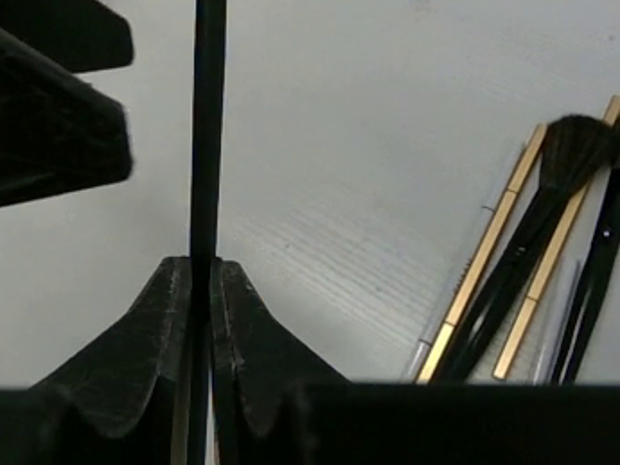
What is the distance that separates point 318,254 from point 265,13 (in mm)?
163

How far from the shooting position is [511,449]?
0.034 metres

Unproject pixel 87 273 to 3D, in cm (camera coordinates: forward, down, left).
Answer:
(40.5, 2.5, 13.0)

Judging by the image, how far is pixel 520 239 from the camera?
1.153 ft

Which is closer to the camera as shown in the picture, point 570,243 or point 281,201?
point 570,243

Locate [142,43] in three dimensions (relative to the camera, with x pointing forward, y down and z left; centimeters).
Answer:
(45.2, -12.5, 11.0)

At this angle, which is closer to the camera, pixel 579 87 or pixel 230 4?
pixel 579 87

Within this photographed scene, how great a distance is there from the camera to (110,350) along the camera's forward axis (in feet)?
0.302

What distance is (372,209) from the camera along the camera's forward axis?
1.246 ft

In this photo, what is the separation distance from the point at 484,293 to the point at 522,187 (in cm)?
5.8

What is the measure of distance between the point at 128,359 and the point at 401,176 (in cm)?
30.5

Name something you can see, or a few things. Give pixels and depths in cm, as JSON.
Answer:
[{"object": "slim black brush", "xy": [209, 52], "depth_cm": 13.6}]

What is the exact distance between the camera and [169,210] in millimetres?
406

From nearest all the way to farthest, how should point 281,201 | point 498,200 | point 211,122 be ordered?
1. point 211,122
2. point 498,200
3. point 281,201

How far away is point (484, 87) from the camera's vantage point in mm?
389

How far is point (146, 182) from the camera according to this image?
0.416 metres

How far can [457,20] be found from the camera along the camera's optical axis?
0.406 meters

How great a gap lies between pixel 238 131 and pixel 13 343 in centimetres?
18.2
